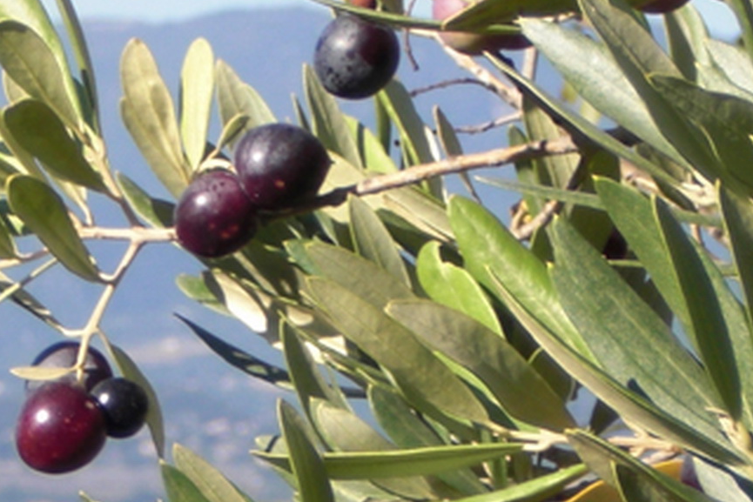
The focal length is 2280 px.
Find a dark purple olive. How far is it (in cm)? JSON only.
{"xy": [280, 165], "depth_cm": 45.5}
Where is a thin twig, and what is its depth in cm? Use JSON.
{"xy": [447, 166], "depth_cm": 43.2}
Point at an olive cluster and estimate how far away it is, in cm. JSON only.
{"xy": [250, 189], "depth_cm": 45.7}
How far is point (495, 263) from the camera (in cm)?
41.2
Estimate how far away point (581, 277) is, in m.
0.368
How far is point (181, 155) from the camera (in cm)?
50.1
